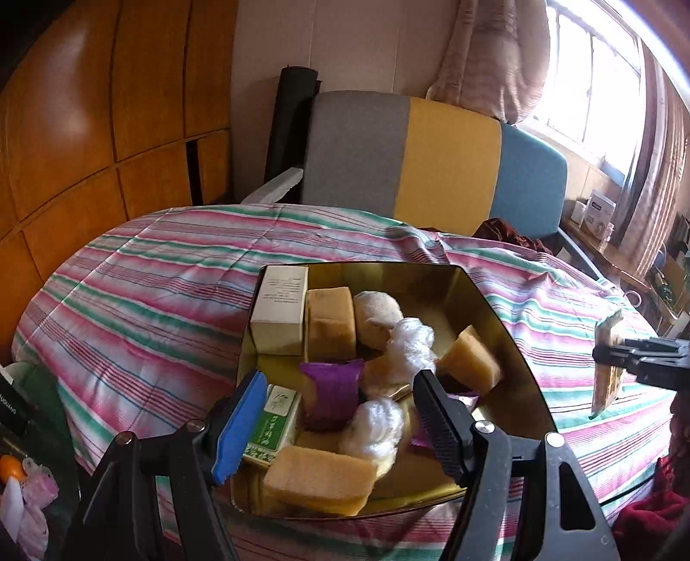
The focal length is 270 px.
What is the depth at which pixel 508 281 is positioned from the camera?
1.431 feet

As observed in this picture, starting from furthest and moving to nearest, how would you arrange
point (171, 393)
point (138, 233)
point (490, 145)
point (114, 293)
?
point (490, 145) → point (138, 233) → point (114, 293) → point (171, 393)

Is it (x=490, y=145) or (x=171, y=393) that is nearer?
(x=171, y=393)

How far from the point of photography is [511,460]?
0.181 ft

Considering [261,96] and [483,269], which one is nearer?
[483,269]

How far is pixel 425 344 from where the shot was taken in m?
0.22

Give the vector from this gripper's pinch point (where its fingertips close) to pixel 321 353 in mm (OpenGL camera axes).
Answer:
(-18, -20, -143)

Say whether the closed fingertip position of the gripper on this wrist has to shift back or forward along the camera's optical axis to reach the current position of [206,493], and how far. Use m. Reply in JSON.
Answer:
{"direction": "back", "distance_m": 0.083}

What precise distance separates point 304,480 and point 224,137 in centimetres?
141.2

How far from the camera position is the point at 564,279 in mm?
457

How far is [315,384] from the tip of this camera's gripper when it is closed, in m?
0.09

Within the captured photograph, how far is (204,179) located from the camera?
3.205ft

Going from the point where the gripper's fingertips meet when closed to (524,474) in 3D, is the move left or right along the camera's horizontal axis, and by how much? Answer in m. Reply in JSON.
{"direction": "right", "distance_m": 0.063}

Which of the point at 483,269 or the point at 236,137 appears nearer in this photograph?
the point at 483,269

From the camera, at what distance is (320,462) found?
146 millimetres

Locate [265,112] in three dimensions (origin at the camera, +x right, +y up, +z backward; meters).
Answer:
(-0.367, 0.940, -1.042)

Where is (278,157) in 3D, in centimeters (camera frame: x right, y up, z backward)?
(-25.9, 61.0, -98.9)

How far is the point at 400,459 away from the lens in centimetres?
20.0

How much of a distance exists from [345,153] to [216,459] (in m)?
1.03

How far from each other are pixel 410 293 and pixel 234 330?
242 millimetres

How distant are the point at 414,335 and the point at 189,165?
1165 millimetres

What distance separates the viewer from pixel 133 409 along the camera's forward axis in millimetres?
199

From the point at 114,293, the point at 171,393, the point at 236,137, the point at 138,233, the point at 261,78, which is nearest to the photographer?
the point at 171,393

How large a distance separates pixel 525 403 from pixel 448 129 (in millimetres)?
964

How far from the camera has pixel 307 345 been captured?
0.884 feet

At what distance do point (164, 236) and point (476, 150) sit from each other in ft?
3.42

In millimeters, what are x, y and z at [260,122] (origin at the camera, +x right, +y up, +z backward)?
(-397, 901, -1075)
